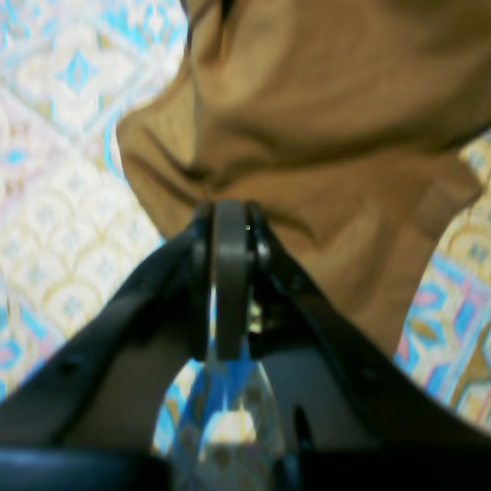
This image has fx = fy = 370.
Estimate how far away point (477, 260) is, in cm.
22.6
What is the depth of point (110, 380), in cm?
6.2
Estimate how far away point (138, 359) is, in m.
0.074
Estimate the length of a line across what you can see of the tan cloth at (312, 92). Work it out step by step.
Physical size ≈ 20.7 cm
Edges: (189, 26), (477, 182)
Apparent size = √((477 - 189)² + (182 - 26)²) = 328 px
